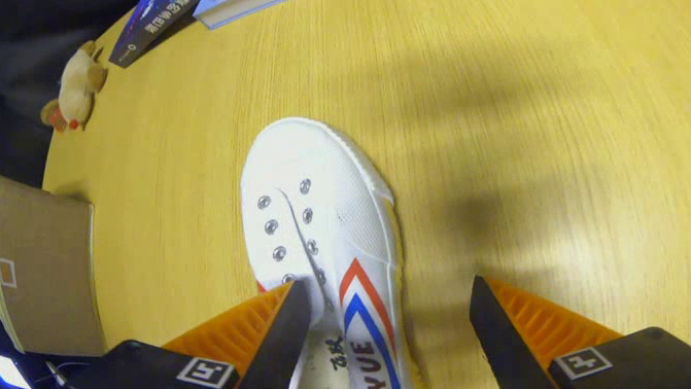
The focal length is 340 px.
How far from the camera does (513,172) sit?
0.172 metres

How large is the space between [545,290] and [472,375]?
7.2 centimetres

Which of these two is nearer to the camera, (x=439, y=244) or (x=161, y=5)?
(x=439, y=244)

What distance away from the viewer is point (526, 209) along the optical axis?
16.5 centimetres

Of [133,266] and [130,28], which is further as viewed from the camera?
[130,28]

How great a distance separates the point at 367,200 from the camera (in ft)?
0.580

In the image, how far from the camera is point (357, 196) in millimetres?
177

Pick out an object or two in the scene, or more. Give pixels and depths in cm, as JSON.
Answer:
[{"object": "small square marker", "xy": [205, 372], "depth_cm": 7.7}]

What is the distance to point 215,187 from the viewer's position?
274mm

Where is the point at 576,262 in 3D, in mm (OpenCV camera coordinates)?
(120, 47, 147)

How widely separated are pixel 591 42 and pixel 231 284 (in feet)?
1.086

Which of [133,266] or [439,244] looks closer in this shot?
[439,244]

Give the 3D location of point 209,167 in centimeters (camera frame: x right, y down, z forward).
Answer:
(-12.1, -2.4, 28.2)

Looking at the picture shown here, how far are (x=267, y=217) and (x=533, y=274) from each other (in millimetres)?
154

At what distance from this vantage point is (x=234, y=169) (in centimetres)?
26.7

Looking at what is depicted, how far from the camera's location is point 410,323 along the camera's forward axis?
0.184 meters

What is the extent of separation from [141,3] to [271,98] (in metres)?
0.431

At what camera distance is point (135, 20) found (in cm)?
38.2
